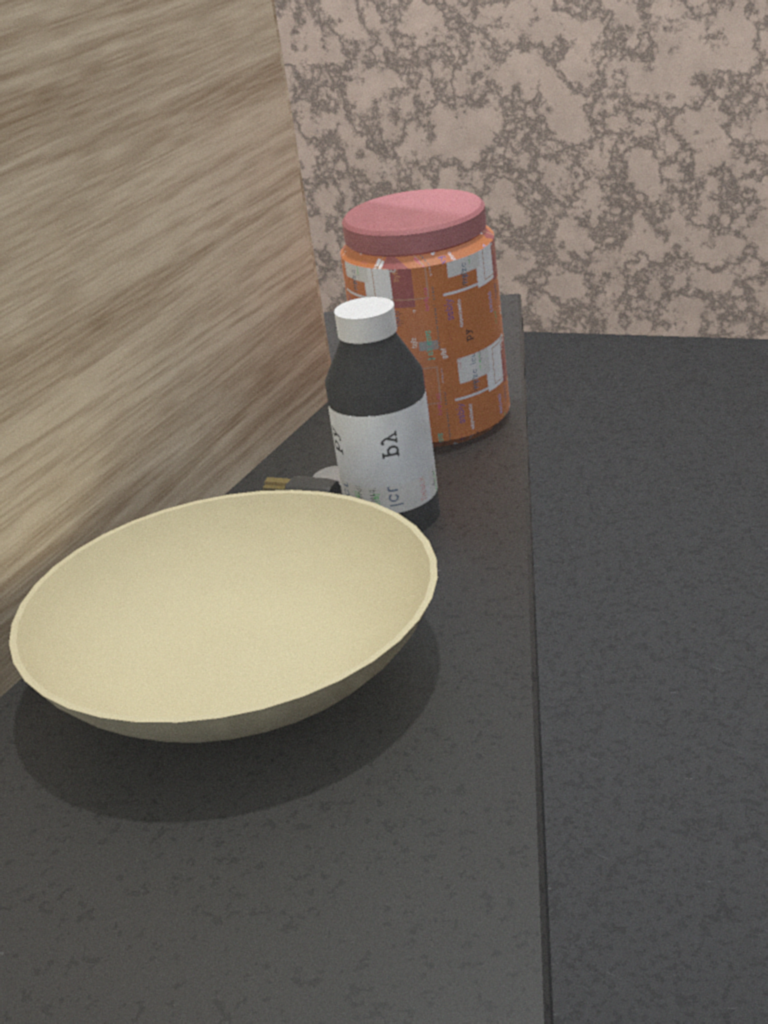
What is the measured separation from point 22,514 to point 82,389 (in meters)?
0.07

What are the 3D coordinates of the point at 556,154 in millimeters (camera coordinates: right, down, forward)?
(372, -771, 2997)

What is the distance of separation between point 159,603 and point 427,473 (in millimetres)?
154

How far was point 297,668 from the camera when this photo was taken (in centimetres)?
62.8

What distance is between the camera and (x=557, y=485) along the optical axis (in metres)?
2.54

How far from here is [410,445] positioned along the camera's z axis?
71.0cm

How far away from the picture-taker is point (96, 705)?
60.4 cm

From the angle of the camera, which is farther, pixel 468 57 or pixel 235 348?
pixel 468 57

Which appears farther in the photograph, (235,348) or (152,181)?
(235,348)

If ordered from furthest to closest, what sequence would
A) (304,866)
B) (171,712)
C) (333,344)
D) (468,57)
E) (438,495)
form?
(468,57), (333,344), (438,495), (171,712), (304,866)

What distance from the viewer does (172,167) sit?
0.72 metres

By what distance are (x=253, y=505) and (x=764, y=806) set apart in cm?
121.1

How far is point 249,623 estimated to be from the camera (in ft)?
2.19

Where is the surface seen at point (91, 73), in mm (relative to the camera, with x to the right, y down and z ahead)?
(-139, -208, 659)

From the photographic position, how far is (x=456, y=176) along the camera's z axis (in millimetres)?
3113

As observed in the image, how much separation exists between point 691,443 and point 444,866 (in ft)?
7.21

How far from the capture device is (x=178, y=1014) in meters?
0.46
